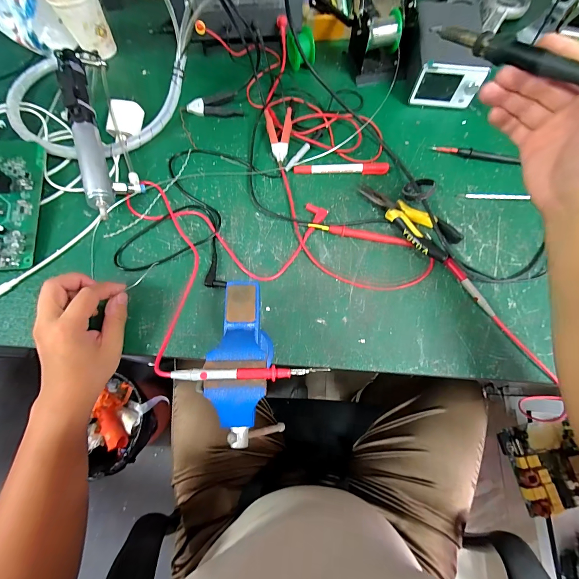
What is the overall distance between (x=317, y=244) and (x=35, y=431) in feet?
1.21

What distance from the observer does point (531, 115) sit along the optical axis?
0.28 meters

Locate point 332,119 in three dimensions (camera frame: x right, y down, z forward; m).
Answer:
(0.068, -0.268, 0.463)

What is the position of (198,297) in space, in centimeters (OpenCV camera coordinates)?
(-11.4, 1.0, 36.7)

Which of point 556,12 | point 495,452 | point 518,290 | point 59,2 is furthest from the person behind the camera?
point 495,452

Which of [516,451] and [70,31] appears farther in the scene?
[516,451]

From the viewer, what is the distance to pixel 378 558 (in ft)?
0.97

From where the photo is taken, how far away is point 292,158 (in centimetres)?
44.0

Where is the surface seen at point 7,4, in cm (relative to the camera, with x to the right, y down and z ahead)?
(-47.7, -48.3, 49.7)

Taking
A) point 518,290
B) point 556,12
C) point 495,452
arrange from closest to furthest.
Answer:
point 518,290
point 556,12
point 495,452

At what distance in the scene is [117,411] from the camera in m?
0.82

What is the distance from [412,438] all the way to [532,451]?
0.58 metres

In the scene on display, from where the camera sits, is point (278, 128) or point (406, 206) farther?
point (278, 128)

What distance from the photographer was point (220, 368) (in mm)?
250

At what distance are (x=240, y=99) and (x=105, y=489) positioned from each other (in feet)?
3.78

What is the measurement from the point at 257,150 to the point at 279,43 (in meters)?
0.22

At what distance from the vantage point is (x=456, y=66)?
43.7cm

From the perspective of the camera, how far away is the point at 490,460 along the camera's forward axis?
3.260ft

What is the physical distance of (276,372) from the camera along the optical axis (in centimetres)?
24.9

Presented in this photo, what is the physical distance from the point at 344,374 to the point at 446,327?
29.33 inches

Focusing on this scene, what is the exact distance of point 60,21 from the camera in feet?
1.55

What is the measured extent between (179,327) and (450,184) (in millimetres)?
430

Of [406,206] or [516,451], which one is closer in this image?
[406,206]
